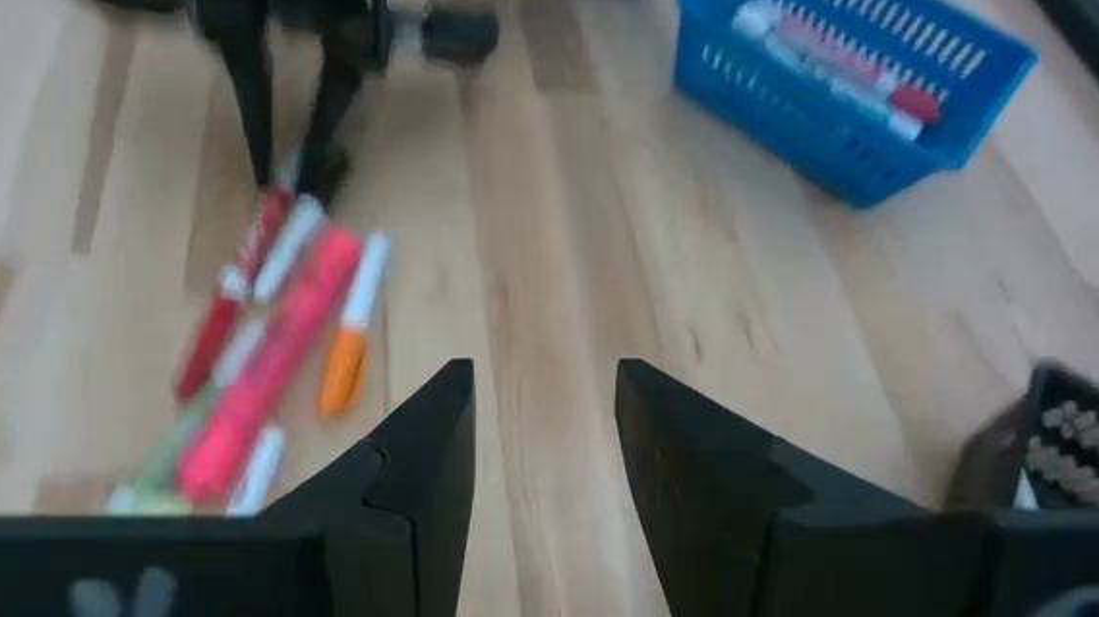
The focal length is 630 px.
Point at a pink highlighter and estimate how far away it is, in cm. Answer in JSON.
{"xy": [215, 459], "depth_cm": 22.9}
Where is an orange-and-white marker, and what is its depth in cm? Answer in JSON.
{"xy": [349, 356], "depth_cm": 25.7}
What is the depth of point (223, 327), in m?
0.27
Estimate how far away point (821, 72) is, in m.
0.35
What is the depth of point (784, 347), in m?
0.29
